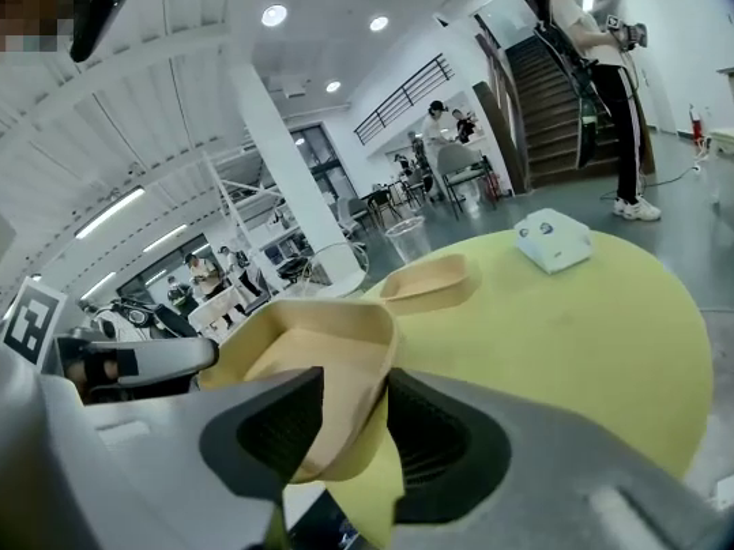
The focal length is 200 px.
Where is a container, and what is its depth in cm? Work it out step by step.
Pixel: (407, 237)
Opposite edges: (395, 248), (425, 233)
Span in the image = √((425 − 395)² + (248 − 233)²) = 34 px
True span ≈ 7.6 cm
Depth = focal length × true span / span in the image = 200 × 7.6 / 34 = 44.7 cm
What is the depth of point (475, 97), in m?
1.622
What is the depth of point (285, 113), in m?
5.836
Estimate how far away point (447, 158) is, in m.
1.819
